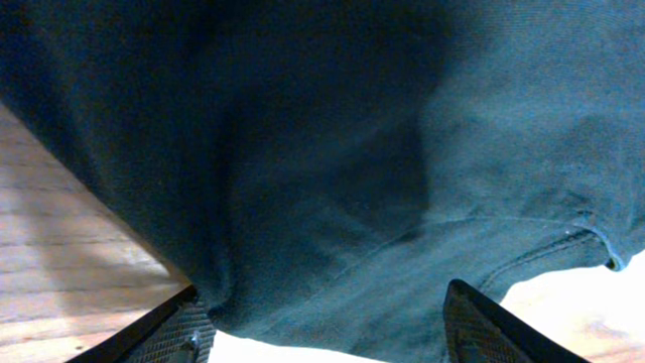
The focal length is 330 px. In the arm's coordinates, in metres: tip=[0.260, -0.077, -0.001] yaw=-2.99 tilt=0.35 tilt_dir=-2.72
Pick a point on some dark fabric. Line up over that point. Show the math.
Dark fabric: at (353, 151)
Where the gripper would land: (315, 284)
Gap right in the image ~ 0.011 m
Gap up in the image ~ 0.042 m
Image right, in the arm's axes = (cos(yaw), sin(yaw)) = (cos(-2.99), sin(-2.99)) = (-0.989, -0.151)
Image up, in the arm's axes = (-sin(yaw), cos(yaw)) = (0.151, -0.989)
Move = gap right * image right + gap up * image up = 0.011 * (-0.989, -0.151) + 0.042 * (0.151, -0.989) = (-0.005, -0.043) m
New position = tip + move = (0.260, -0.077) + (-0.005, -0.043) = (0.255, -0.120) m
Length of the move = sqrt((-0.005)**2 + (-0.043)**2) = 0.043 m
Lined up already (within 0.02 m)? 0.043 >= 0.02, so no
